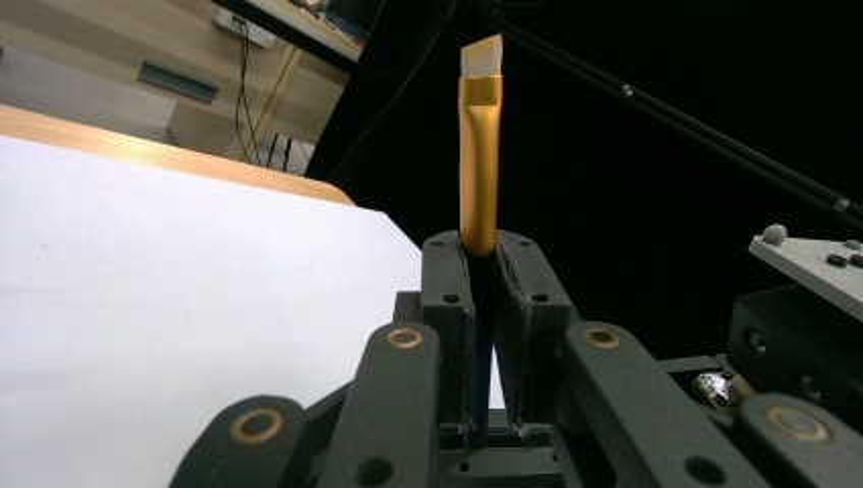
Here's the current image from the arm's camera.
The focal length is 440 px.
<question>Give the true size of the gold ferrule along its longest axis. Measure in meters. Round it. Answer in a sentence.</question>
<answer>End to end, the gold ferrule spans about 0.04m.</answer>
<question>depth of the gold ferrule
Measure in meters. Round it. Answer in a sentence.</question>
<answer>In camera coordinates, the gold ferrule has a depth of 0.09m.</answer>
